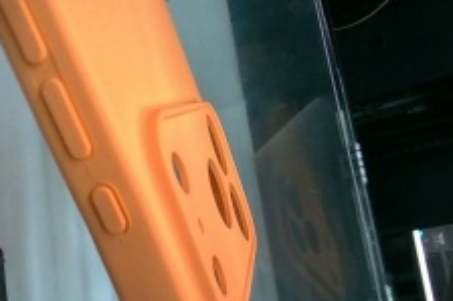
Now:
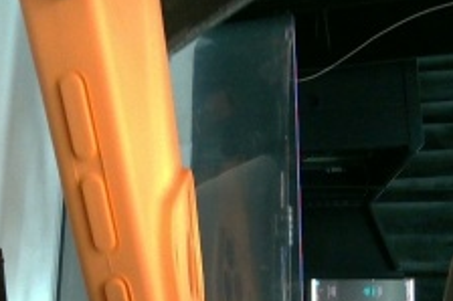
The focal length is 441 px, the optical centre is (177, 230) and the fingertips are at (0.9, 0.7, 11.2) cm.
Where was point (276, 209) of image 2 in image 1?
[341, 149]
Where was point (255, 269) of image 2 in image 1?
[328, 214]
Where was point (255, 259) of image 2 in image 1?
[326, 204]
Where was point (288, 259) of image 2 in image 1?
[364, 198]
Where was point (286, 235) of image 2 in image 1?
[357, 174]
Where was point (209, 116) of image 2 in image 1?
[255, 69]
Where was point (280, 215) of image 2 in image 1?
[346, 154]
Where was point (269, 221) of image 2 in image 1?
[336, 163]
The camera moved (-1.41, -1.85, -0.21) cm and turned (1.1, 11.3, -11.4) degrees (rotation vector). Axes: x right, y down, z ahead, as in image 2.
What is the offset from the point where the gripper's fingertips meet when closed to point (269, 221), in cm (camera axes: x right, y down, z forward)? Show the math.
Match in image 1: (336, 163)
Lens distortion: small
Without the rotation = (336, 163) rotated by (-1.1, -11.3, 11.4) degrees = (252, 197)
Parallax in y = 197 − 221 = -24 px
Pixels from centre = 197 − 230 = -33 px
Depth = (focal length × move down − pixels from centre × move ahead) / parallax = (441 × (-1.85) − (-33) × (-0.21)) / (-24) = (-815.85 − 6.93) / (-24) = -822.78 / (-24) = 34.3 cm
Right of the camera = (x − centre x) × depth / focal length = (269 − 177) × 34.3 / 441 = 7.2 cm
Down from the camera = (y − centre y) × depth / focal length = (221 − 230) × 34.3 / 441 = -0.7 cm
Offset = (right, down, depth) − fingertips = (7.2, -0.7, 34.3) − (0.9, 0.7, 11.2) = (6.3, -1.4, 23.1) cm
Between the fingers? no
